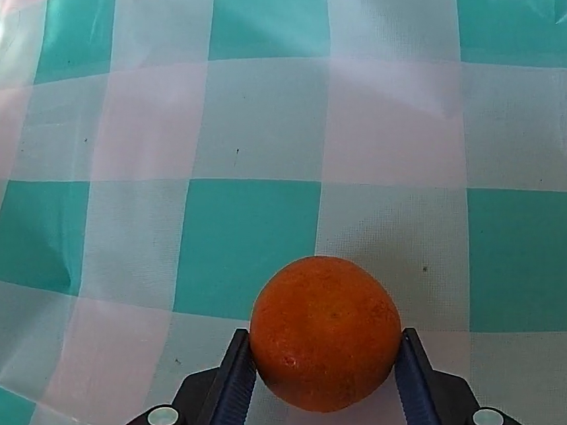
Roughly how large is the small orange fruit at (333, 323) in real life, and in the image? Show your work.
Actual span ≈ 4.2 cm
Edge pixels: (269, 388), (376, 280)
Span in pixels = √((376 − 269)² + (388 − 280)²) = 152 px
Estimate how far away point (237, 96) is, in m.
0.164
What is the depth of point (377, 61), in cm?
15.6
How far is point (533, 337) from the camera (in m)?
0.119
